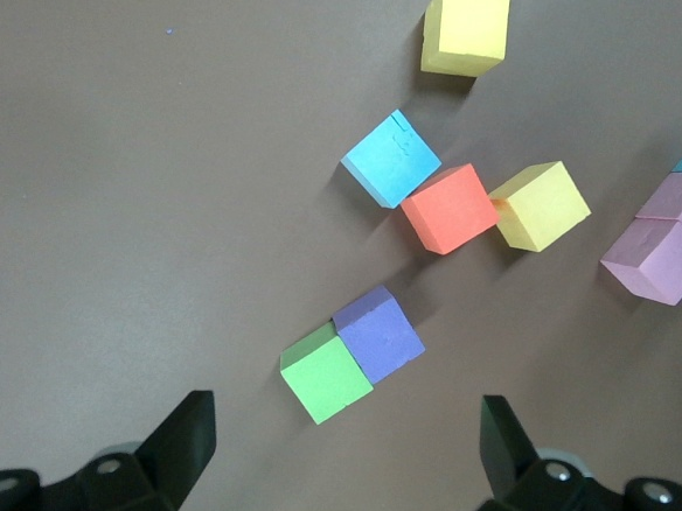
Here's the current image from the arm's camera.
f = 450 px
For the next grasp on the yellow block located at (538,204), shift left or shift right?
right

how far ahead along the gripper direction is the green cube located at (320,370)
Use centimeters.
22.6 cm

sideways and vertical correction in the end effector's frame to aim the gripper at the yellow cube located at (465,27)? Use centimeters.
right by 8.5 cm; up by 23.0 cm

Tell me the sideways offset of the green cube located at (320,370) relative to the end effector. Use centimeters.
left by 4.0 cm

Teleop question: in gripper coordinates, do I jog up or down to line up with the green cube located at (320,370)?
down

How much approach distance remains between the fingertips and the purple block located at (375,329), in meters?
0.233 m

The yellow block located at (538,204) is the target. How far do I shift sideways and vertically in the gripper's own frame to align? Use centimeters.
right by 15.8 cm; up by 7.9 cm

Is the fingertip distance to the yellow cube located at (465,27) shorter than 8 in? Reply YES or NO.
NO

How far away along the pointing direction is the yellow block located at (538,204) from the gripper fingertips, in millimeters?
257 mm

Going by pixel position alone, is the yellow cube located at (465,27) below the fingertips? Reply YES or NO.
NO

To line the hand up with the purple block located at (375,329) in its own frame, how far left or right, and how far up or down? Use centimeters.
right by 0.8 cm; down by 3.1 cm

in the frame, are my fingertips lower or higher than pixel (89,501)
higher

